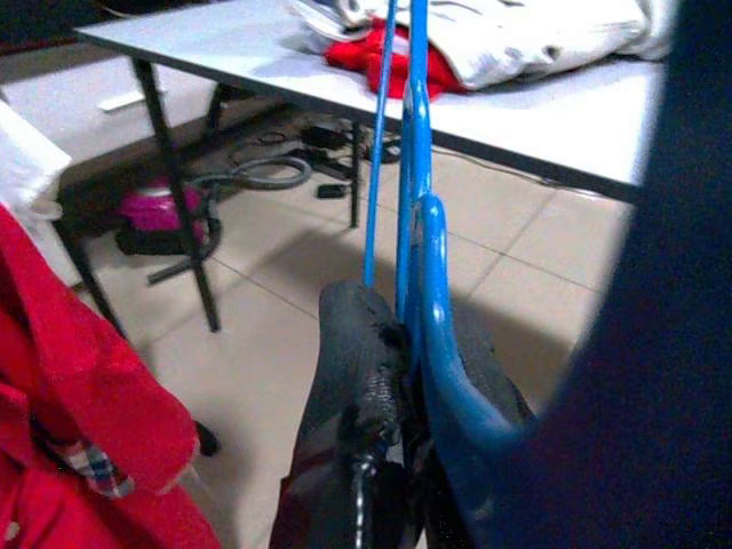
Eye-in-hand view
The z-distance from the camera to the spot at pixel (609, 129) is 39.6 centimeters.
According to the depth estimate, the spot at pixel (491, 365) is 7.1 centimeters from the camera.
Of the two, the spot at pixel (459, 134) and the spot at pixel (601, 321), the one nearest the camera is the spot at pixel (601, 321).
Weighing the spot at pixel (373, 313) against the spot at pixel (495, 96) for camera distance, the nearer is the spot at pixel (373, 313).
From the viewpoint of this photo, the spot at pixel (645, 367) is 5.0 centimeters away.
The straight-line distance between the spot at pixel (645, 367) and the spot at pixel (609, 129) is 41.0 centimeters.
